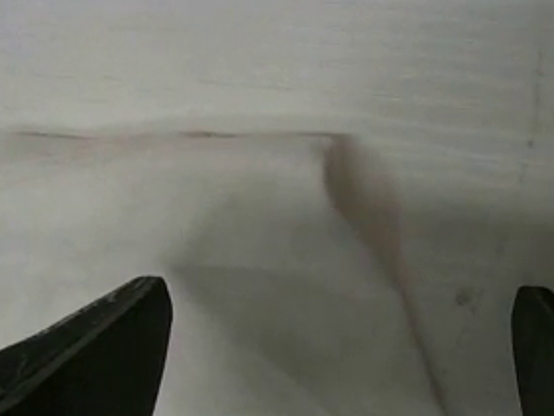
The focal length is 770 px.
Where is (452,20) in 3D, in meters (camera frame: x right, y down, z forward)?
(0.032, -0.034, 0.138)

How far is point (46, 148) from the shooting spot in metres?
0.181

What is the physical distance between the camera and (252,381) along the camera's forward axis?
0.583 ft

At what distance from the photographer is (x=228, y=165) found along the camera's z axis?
164 mm

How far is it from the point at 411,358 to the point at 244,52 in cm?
7.2

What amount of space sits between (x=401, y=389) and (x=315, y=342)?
2.1 centimetres

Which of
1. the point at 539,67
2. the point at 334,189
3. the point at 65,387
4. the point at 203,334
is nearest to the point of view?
the point at 65,387

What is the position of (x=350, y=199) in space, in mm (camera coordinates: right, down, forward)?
(15, -2, 156)

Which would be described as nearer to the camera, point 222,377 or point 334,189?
point 334,189

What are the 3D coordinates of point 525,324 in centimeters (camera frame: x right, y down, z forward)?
(4.6, 2.1, 13.7)

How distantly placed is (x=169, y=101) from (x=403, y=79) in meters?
0.050

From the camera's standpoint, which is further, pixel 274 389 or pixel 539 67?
pixel 274 389

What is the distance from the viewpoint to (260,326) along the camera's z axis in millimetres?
173

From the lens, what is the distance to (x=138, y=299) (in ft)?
0.453

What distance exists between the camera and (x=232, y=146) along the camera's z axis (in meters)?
0.163

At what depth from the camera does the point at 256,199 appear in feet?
0.539

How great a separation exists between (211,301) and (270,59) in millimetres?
56

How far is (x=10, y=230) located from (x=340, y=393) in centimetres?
8.8

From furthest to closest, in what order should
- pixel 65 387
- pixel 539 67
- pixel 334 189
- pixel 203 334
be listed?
pixel 203 334
pixel 334 189
pixel 539 67
pixel 65 387

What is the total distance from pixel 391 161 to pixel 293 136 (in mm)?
21

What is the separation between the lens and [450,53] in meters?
0.140

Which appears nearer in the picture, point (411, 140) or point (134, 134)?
point (411, 140)

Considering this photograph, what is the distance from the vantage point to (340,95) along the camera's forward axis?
0.151 metres
